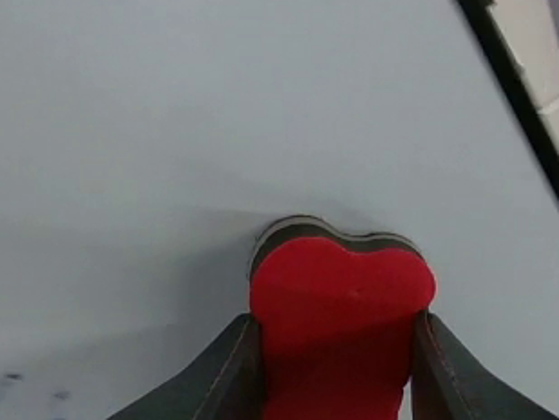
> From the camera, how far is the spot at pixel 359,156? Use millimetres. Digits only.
147
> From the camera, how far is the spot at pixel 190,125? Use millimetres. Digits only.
148
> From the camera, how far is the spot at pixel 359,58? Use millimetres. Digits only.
142
